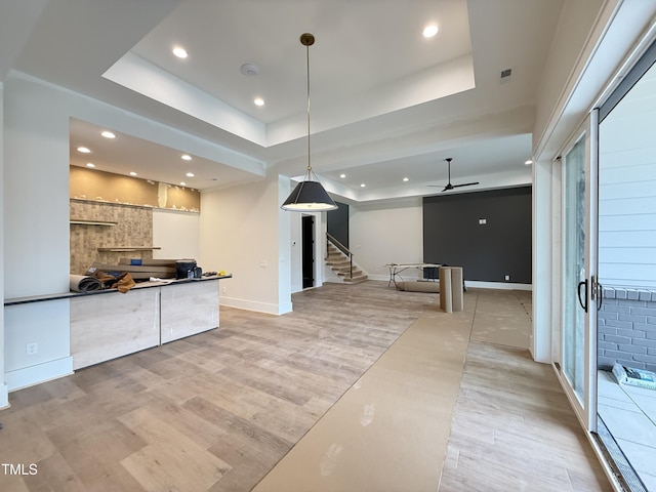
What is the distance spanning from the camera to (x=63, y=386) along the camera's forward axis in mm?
2539

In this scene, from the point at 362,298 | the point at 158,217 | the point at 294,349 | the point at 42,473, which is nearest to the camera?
the point at 42,473

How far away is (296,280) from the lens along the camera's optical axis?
789 centimetres

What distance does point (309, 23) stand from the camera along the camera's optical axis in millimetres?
2342

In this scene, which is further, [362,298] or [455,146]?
[362,298]

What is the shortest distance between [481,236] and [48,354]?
974 centimetres

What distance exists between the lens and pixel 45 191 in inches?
105

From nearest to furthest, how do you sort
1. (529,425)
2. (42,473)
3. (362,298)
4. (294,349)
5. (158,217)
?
(42,473) < (529,425) < (294,349) < (158,217) < (362,298)

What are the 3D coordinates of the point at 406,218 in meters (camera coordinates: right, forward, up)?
(2.96, 9.57, 1.02)

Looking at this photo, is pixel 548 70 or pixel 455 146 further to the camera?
pixel 455 146

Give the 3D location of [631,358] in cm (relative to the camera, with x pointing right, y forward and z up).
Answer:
(302, 252, -111)

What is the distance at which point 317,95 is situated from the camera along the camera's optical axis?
11.3ft

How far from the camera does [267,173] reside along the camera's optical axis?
5.29 meters

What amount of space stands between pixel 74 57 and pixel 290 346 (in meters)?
3.78

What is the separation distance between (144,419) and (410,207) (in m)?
9.17

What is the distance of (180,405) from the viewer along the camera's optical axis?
2.23 metres

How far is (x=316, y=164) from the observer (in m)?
4.71

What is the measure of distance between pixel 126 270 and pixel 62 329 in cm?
102

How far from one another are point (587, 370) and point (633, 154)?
197 cm

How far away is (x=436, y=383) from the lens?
101 inches

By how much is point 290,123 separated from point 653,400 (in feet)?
16.5

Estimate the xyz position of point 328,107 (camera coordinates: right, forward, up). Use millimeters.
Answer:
(7, 3684, 2017)

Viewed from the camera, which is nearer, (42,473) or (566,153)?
(42,473)
